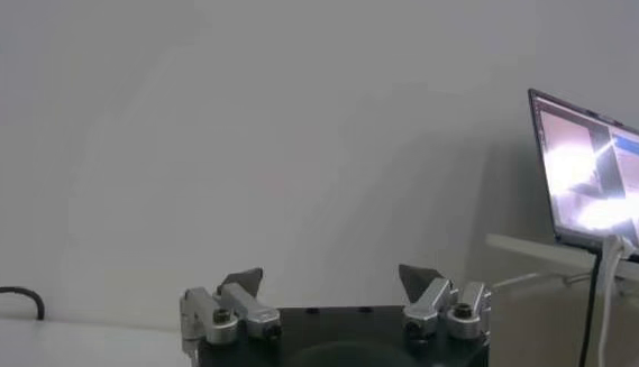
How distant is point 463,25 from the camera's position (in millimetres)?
674

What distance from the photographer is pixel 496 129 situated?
708 millimetres

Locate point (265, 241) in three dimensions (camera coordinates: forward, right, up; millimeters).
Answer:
(558, -81, -88)

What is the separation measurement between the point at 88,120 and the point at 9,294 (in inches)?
9.29

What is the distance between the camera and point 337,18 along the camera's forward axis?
588 millimetres

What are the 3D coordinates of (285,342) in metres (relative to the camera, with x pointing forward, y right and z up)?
(0.143, -0.013, -0.063)

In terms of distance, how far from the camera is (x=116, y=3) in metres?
0.489

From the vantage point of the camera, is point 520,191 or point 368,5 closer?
point 368,5

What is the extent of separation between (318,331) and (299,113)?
0.455m

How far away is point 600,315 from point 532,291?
13.5 centimetres

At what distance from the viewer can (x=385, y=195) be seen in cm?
62.6

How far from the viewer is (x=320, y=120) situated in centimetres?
58.5

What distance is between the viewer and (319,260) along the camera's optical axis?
0.588m

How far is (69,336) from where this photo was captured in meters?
0.436

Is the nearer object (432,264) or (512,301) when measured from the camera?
(512,301)

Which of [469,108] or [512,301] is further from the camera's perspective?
[469,108]

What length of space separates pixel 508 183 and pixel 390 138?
0.277m
